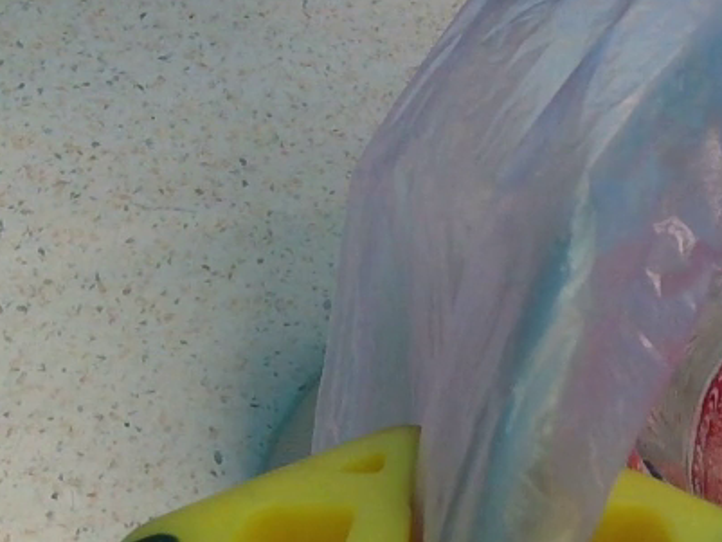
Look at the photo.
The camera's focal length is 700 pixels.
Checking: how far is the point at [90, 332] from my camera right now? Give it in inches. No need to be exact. Approximately 13 inches
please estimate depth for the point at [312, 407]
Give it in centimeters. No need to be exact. Approximately 34 centimeters
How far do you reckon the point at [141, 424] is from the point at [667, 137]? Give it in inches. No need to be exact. Approximately 12 inches
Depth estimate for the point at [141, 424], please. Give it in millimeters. Approximately 324 millimeters
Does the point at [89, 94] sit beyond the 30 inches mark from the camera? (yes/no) No
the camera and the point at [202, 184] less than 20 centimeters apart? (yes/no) No
